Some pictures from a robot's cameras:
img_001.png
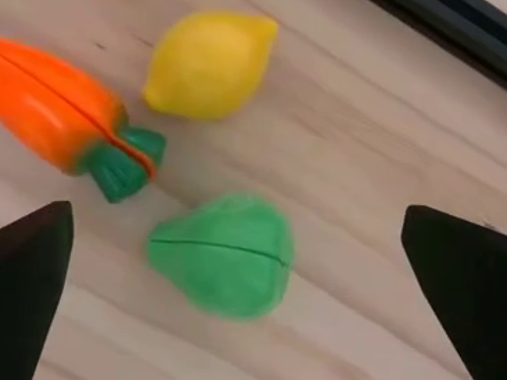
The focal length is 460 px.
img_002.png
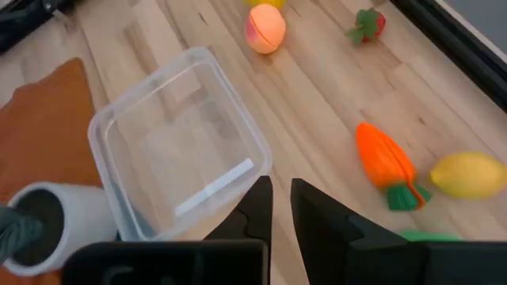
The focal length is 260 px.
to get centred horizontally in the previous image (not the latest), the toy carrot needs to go right.
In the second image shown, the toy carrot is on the right.
